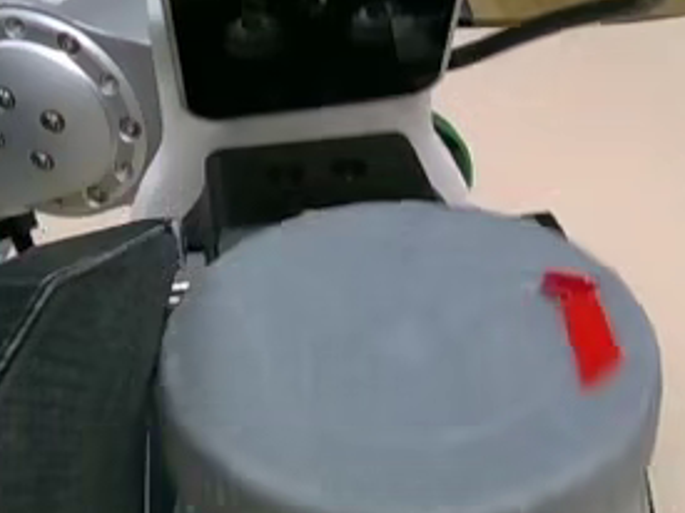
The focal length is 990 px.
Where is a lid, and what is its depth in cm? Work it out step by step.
Pixel: (389, 424)
Opposite edges: (163, 395), (658, 395)
Size in the image = 658 - 163 = 495 px
Real size ≈ 4.3 cm
Distance from the camera = focal length * real size / size in the image = 990 * 4.3 / 495 = 8.6 cm
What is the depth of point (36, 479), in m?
0.07
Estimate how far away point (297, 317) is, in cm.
9.4
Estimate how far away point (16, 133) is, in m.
0.23
